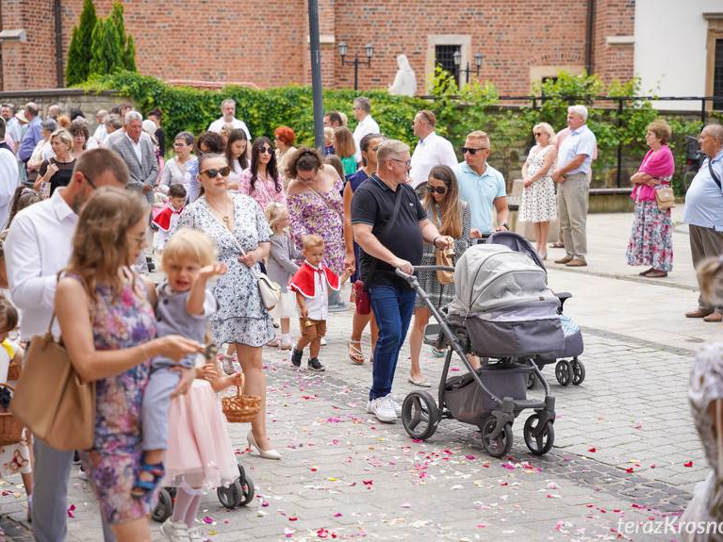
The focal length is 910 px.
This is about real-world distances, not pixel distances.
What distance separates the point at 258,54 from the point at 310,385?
68.1ft

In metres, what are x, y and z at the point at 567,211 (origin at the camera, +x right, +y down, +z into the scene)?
(3.13, -0.90, 13.84)

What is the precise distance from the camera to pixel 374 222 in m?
6.53

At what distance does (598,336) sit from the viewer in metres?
9.32

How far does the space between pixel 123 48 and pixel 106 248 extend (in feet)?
72.4

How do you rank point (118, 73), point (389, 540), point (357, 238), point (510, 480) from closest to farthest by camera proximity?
point (389, 540), point (510, 480), point (357, 238), point (118, 73)

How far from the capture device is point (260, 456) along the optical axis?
5818 millimetres

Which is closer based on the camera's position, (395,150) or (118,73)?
(395,150)

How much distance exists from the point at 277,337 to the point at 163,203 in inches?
174

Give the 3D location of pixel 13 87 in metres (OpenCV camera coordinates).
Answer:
(-9.97, -5.27, 25.96)

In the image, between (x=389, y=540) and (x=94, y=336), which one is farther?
(x=389, y=540)

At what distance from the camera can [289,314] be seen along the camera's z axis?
8.70 meters

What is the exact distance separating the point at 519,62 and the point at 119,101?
12.7 m

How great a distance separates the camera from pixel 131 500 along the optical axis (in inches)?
126

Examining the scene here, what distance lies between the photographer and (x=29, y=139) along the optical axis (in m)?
17.8

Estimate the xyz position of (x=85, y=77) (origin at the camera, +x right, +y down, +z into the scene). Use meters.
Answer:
(-7.35, -5.14, 24.11)

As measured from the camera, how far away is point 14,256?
373 cm

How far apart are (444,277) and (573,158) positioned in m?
7.46

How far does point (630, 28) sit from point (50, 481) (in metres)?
25.9

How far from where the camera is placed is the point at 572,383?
7589 millimetres

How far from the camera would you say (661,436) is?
6.17 metres

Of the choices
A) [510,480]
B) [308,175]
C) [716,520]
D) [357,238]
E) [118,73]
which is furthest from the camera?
[118,73]

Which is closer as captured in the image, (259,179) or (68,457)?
(68,457)
